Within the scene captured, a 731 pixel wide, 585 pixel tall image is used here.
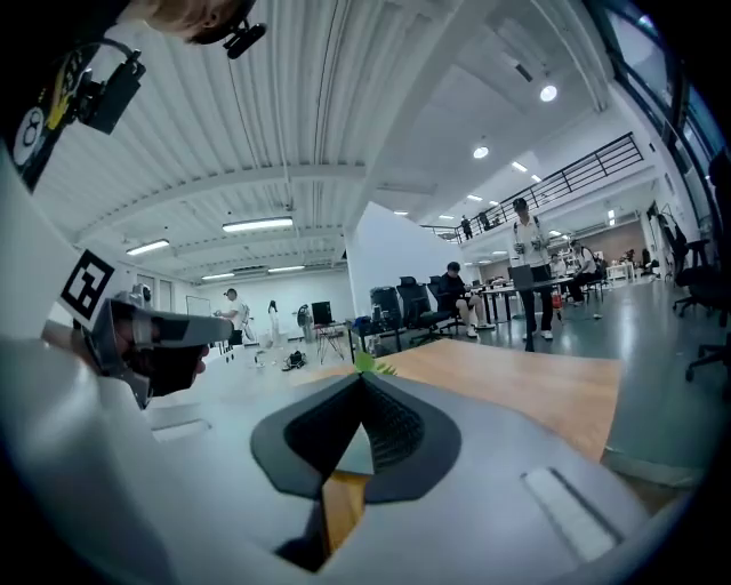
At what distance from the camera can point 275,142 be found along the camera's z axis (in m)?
1.377

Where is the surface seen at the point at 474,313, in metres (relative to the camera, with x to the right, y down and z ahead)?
(1.849, 0.402, 2.643)

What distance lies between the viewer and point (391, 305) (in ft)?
11.446

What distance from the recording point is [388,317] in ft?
6.769

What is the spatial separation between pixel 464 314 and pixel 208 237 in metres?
5.114

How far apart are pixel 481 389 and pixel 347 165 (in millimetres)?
2536

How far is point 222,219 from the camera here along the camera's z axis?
2438 mm

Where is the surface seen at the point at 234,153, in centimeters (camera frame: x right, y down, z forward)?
(-144.9, -150.8, 132.4)

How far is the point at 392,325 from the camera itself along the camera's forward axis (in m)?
2.019

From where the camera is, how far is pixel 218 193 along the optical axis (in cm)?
182.2

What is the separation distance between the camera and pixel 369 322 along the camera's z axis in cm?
196.2

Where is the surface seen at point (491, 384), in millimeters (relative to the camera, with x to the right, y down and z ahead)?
(443, 333, 484)

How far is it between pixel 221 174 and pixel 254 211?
1037 mm

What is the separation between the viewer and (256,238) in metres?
3.240

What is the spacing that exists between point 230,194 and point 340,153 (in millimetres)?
1703

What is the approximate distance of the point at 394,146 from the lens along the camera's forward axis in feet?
4.999
